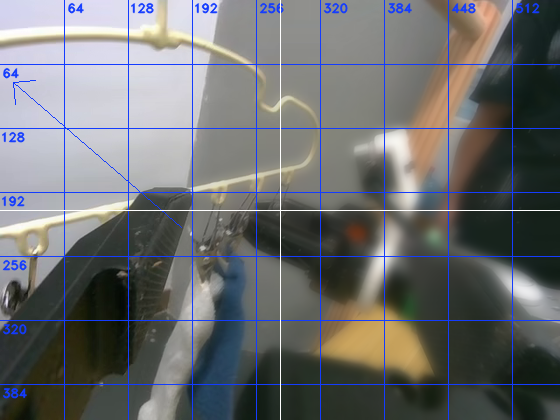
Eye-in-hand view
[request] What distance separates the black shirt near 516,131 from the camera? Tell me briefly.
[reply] Roughly 33.8in.
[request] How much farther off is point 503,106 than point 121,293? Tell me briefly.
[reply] 31.1in behind.
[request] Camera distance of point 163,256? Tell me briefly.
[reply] Somewhere near 3.1in.
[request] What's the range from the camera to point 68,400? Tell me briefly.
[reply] Roughly 2.6in.
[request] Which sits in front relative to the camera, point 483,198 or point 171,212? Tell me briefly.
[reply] Going with point 171,212.
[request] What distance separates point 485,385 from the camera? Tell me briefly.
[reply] Estimated at 2.7in.
